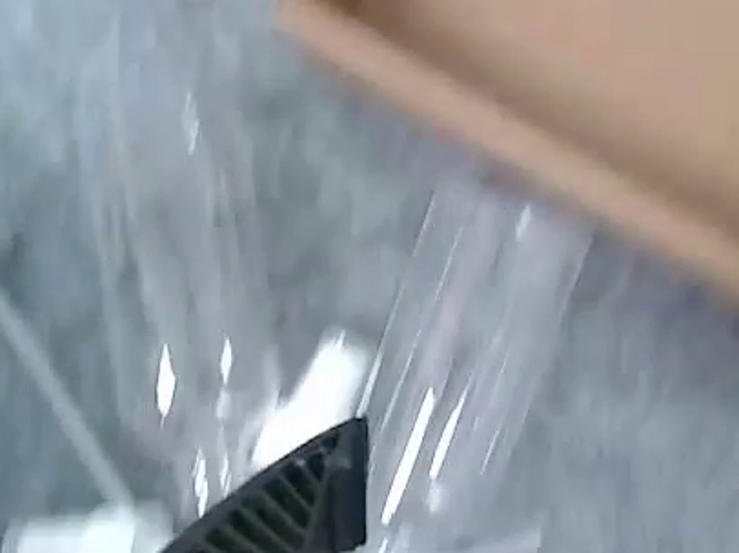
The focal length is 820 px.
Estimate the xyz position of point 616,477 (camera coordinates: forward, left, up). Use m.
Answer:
(0.229, -0.071, -0.058)

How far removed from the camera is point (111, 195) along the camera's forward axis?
25.4cm

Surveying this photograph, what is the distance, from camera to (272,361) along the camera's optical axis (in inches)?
9.61

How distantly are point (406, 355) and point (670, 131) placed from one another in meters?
0.101

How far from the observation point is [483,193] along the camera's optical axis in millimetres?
238

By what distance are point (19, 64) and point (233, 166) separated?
0.072 meters

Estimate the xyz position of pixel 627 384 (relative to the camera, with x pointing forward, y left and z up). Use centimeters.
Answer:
(23.0, -7.4, -3.1)

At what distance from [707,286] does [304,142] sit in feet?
0.410

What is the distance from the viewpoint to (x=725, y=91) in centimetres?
23.3

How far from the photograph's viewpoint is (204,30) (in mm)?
255

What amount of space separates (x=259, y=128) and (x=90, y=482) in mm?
116

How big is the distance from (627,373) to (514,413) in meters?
0.035

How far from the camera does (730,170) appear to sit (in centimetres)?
23.0

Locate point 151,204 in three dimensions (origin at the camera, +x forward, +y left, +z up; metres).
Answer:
(0.252, 0.064, 0.021)

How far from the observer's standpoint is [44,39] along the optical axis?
26.1 centimetres

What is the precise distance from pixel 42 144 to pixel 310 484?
180 millimetres

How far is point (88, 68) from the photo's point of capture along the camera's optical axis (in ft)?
0.846

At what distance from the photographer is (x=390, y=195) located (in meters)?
0.243
